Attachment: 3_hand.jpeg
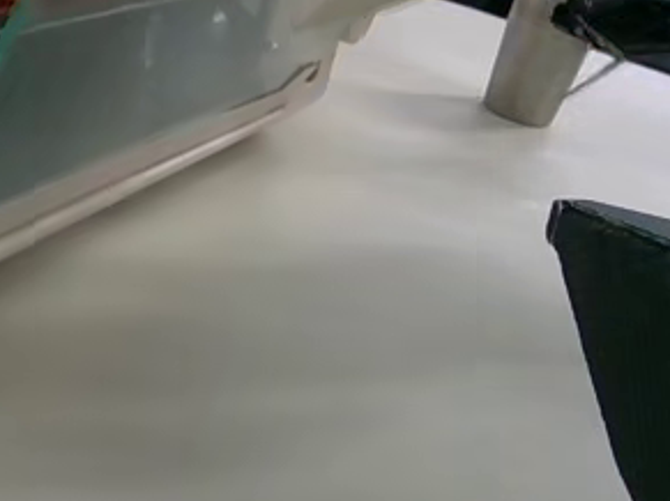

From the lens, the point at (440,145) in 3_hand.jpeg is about 53.5 centimeters away.
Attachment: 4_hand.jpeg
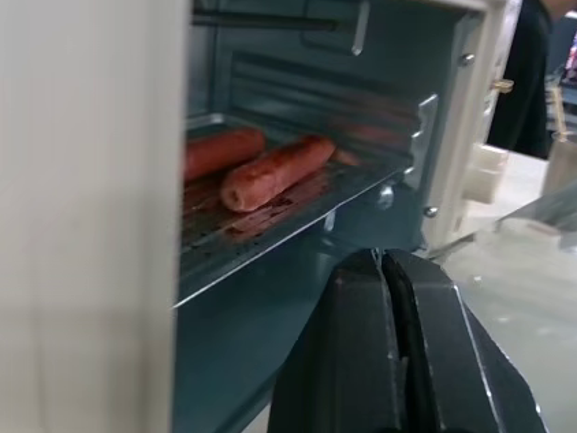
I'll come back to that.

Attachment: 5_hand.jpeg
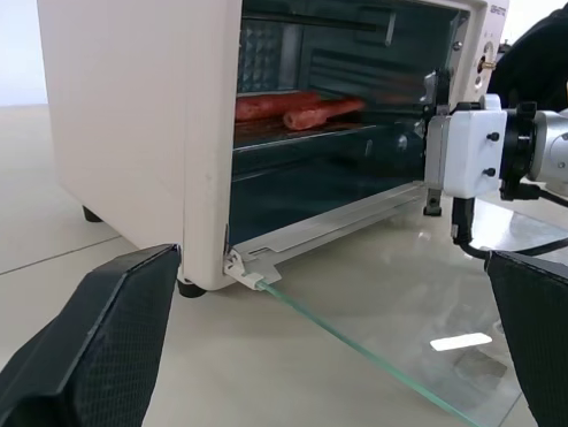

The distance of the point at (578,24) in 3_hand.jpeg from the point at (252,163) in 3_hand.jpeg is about 16.7 centimeters.
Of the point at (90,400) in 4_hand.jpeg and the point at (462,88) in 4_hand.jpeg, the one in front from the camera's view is the point at (90,400) in 4_hand.jpeg.
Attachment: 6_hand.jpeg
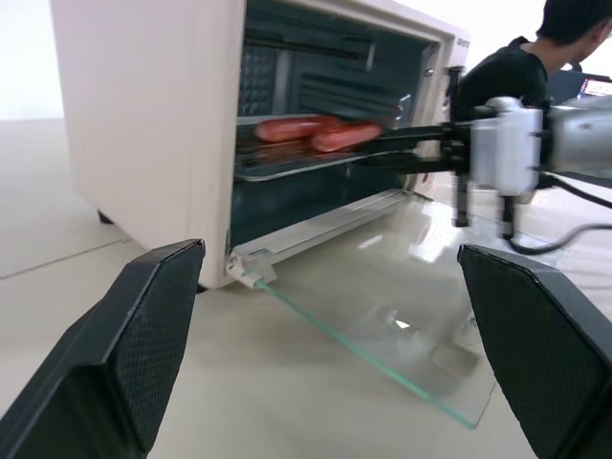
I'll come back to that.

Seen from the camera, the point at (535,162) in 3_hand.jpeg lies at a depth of 55.2 centimeters.
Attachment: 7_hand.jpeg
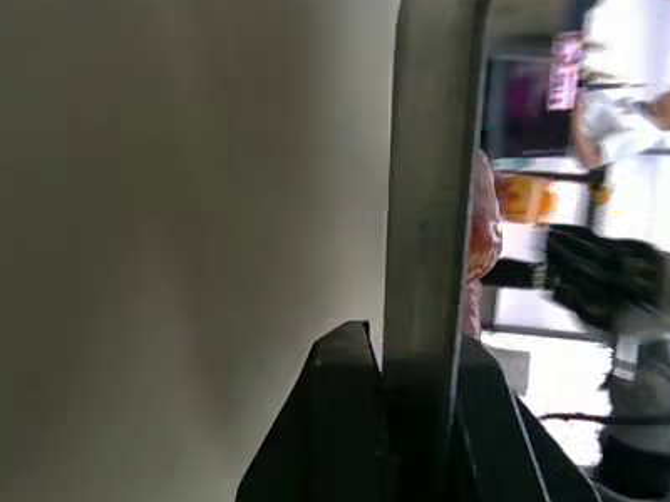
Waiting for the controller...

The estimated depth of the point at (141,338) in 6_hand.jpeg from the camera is 6.4 centimeters.
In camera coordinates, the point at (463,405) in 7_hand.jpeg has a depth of 6.8 centimeters.
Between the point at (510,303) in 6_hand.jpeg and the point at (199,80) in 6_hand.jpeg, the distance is 17.5 centimeters.
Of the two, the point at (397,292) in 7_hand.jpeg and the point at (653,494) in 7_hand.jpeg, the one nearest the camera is the point at (397,292) in 7_hand.jpeg.
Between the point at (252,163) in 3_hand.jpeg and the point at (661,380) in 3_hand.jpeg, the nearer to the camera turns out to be the point at (661,380) in 3_hand.jpeg.
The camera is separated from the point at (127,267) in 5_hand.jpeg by 7.9 centimeters.
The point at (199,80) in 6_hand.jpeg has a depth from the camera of 19.2 centimeters.
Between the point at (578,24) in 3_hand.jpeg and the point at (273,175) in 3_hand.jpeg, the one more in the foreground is the point at (578,24) in 3_hand.jpeg.
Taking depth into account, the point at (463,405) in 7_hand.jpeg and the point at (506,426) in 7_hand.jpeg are 0.5 centimeters apart.
